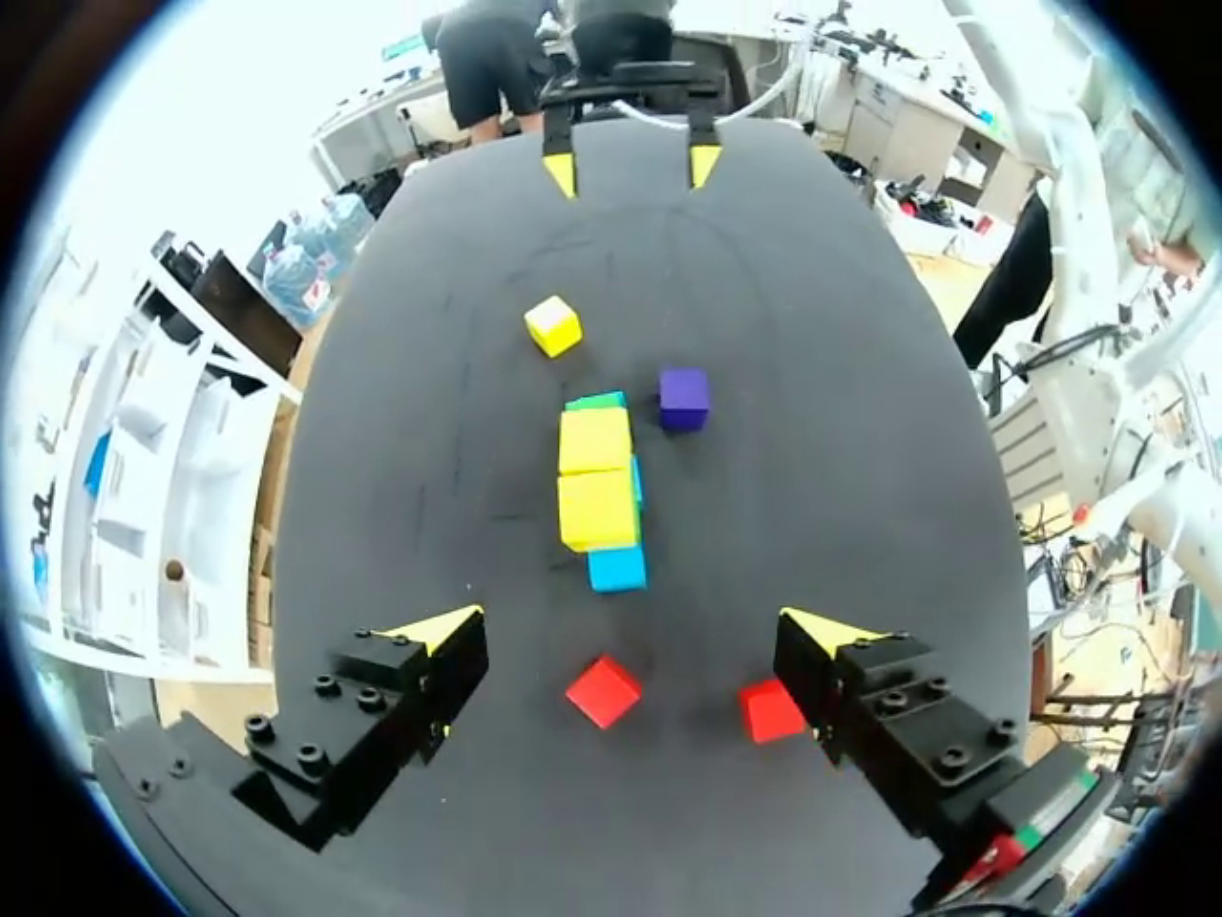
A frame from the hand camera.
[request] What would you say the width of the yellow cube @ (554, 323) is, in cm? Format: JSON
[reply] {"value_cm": 3.6}
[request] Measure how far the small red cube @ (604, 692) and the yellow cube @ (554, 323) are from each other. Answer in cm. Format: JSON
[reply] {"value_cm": 25.1}
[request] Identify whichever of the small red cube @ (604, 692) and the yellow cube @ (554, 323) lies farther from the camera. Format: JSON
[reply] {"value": "yellow cube"}
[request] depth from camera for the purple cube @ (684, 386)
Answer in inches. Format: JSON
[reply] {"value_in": 10.2}
